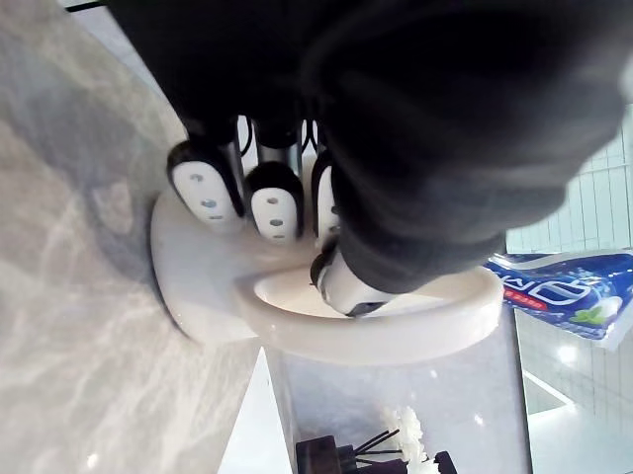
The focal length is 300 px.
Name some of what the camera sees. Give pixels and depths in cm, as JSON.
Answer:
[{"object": "white ceramic cup", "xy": [415, 337], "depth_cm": 10.8}]

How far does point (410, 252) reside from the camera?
70 mm

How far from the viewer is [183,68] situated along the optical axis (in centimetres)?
6.2

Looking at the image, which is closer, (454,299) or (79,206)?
(79,206)

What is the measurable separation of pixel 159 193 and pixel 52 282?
6.3cm

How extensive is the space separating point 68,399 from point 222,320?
2.75 inches

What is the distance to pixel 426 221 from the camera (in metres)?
0.062

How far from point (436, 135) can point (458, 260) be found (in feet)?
0.113

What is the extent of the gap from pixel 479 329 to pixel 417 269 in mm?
63

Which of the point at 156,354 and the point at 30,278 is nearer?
the point at 30,278

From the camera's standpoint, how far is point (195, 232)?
0.123 m

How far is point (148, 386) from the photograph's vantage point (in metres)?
0.093

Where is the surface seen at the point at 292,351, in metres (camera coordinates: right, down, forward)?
(-0.012, 0.039, 0.111)

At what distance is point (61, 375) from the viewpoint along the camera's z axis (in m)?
0.065

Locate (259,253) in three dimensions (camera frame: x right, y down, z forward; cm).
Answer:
(-2.7, 0.3, 12.4)

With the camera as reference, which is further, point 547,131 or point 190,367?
point 190,367

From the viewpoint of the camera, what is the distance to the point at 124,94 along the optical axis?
0.328 feet

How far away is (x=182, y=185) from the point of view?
0.307ft
